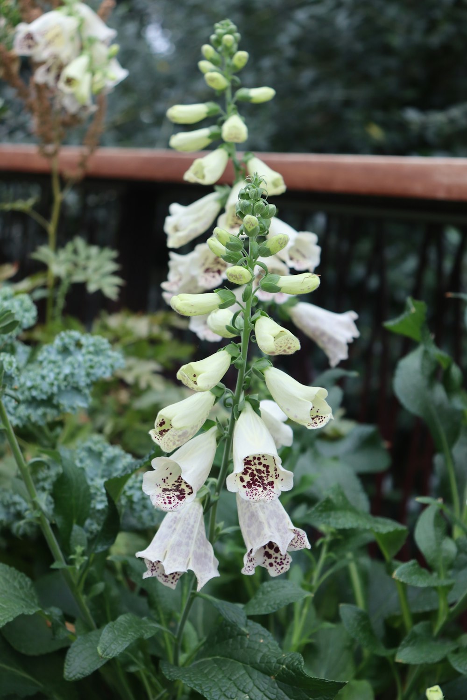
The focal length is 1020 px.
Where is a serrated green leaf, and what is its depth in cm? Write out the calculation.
Pixel: (124, 633)
Edge pixels: (97, 647), (152, 620)
Span in pixels = √((152 − 97)² + (647 − 620)²) = 61 px
Physical span ≈ 3.3 cm
Depth = focal length × physical span ÷ span in pixels = 1020 × 3.3 ÷ 61 = 55.2 cm
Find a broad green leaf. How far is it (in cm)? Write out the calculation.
Pixel: (71, 498)
Edge pixels: (66, 451), (67, 546)
Span in pixels = √((67 − 66)² + (546 − 451)²) = 95 px
Physical span ≈ 5.9 cm
Depth = focal length × physical span ÷ span in pixels = 1020 × 5.9 ÷ 95 = 63.3 cm
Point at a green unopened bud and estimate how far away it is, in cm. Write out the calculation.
Pixel: (298, 283)
Edge pixels: (277, 285), (318, 281)
Span in pixels = √((318 − 277)² + (285 − 281)²) = 41 px
Physical span ≈ 2.2 cm
Depth = focal length × physical span ÷ span in pixels = 1020 × 2.2 ÷ 41 = 54.7 cm
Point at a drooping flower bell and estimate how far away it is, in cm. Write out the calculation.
Pixel: (256, 460)
Edge pixels: (245, 402), (265, 500)
Span in pixels = √((265 − 245)² + (500 − 402)²) = 100 px
Physical span ≈ 5.1 cm
Depth = focal length × physical span ÷ span in pixels = 1020 × 5.1 ÷ 100 = 52.0 cm
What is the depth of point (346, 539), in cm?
70.8
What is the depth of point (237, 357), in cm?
53.7
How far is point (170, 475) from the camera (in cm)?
53.5
